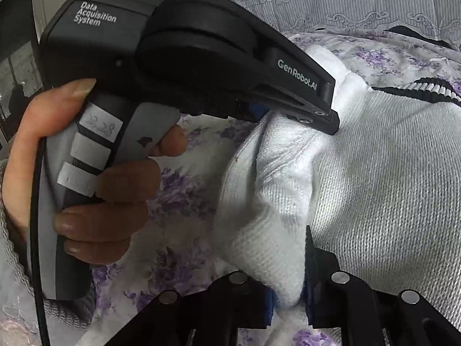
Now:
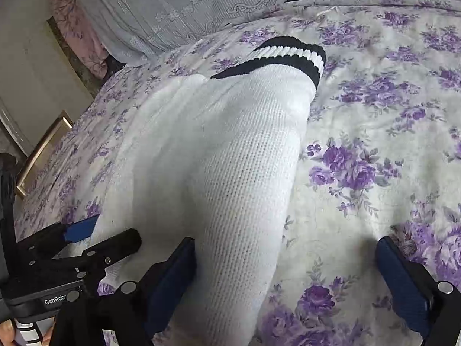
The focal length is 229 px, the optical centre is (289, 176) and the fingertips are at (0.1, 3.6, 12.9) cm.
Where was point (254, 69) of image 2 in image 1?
[439, 101]
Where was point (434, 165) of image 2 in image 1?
out of view
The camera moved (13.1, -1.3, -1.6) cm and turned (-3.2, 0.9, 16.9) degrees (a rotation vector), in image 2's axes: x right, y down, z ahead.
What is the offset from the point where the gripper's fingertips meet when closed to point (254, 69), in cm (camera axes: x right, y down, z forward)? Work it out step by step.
In image 1: (439, 101)
Lens distortion: too large to triangulate
Depth by eye ≈ 17.5 cm
Right of the camera ≈ -2.9 cm
Down from the camera ≈ -9.0 cm
Offset = (right, down, depth) − fingertips = (-2.9, -9.0, 17.5) − (0.1, 3.6, 12.9) = (-3.0, -12.6, 4.6) cm
Would the fingertips close on that exact spot? no
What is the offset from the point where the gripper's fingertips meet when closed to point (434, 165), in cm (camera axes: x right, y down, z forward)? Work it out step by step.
In image 1: out of view, so can't triangulate
Depth by eye ≈ 12.1 cm
Right of the camera ≈ 8.9 cm
Down from the camera ≈ -0.7 cm
Offset = (right, down, depth) − fingertips = (8.9, -0.7, 12.1) − (0.1, 3.6, 12.9) = (8.8, -4.3, -0.8) cm
Would the fingertips close on that exact spot? no
